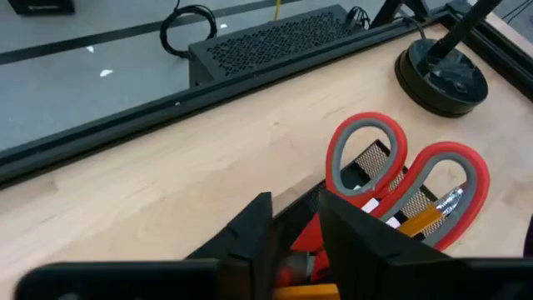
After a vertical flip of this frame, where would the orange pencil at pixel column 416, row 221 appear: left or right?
right
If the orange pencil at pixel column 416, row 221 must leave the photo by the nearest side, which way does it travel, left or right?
right
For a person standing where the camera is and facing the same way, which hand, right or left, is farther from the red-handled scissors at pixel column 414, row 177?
left
